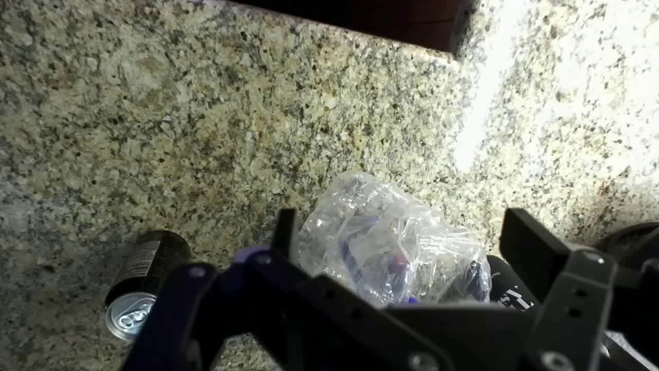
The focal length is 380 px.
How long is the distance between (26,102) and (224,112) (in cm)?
18.7

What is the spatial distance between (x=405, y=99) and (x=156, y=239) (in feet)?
1.10

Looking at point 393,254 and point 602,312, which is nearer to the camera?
point 602,312

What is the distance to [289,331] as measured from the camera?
97mm

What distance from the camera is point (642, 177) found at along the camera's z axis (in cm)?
58.7

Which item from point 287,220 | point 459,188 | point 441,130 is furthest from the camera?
point 459,188

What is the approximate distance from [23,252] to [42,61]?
0.700ft

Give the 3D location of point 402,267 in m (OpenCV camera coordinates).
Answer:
(0.075, 0.086, 0.400)

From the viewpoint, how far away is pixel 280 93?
424 millimetres

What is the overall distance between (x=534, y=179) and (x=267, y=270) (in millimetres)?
535

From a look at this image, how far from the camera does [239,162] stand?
1.445ft

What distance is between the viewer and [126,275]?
0.36 m

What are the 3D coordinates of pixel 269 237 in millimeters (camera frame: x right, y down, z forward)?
(-80, 66, 483)

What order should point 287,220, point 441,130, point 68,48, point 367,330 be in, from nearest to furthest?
point 367,330
point 287,220
point 68,48
point 441,130

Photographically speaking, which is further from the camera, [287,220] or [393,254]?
[393,254]

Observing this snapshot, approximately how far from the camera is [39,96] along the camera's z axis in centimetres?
37.3

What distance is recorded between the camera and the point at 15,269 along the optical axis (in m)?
0.43

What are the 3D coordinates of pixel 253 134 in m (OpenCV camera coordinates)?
(-0.091, -0.059, 0.433)

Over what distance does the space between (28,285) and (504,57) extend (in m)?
0.63

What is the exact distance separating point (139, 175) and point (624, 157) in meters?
0.67

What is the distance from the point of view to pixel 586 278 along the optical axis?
0.10 metres

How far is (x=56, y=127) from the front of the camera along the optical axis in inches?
15.21

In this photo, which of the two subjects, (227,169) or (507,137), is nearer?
(227,169)
